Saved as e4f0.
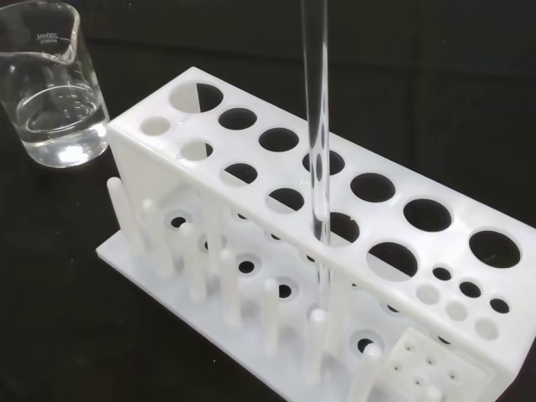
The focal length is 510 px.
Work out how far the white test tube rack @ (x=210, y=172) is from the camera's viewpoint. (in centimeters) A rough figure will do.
about 25 centimeters
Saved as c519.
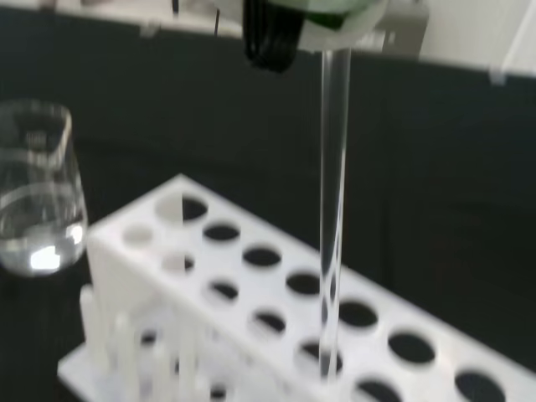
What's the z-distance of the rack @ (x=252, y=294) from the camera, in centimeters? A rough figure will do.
about 25 centimeters
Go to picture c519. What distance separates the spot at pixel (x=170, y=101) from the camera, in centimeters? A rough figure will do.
about 59 centimeters
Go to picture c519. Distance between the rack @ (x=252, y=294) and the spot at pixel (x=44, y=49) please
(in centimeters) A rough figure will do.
about 57 centimeters
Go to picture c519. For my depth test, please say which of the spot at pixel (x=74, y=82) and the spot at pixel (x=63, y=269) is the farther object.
the spot at pixel (x=74, y=82)
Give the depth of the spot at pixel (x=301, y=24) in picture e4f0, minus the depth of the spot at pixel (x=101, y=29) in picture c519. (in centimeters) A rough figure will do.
-23 centimeters
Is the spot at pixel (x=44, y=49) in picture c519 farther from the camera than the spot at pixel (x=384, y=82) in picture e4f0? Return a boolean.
true
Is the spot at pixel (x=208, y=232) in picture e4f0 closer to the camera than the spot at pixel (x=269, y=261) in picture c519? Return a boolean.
true
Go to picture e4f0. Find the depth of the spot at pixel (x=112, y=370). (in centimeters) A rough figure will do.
about 28 centimeters
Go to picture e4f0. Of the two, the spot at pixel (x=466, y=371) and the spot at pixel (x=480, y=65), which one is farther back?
the spot at pixel (x=480, y=65)
